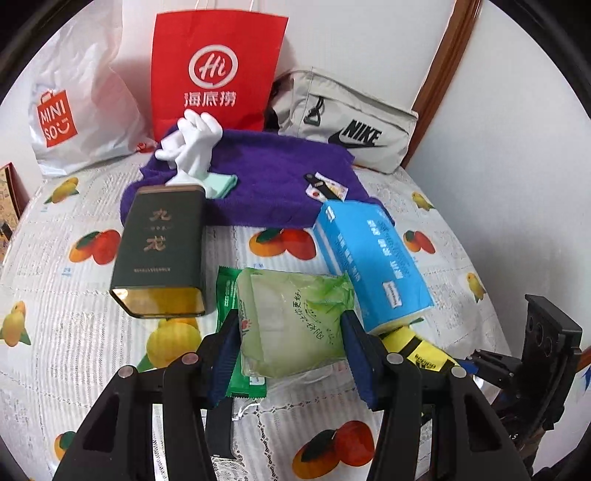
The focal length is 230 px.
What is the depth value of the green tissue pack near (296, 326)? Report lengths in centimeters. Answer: 10.5 cm from the camera.
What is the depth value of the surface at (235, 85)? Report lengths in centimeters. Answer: 30.8 cm from the camera.
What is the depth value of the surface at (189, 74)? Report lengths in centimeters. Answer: 26.2 cm from the camera.
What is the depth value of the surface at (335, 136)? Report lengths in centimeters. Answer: 40.3 cm from the camera.
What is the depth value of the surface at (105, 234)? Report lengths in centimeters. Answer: 21.3 cm from the camera.
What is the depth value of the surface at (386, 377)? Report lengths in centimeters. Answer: 6.9 cm from the camera.
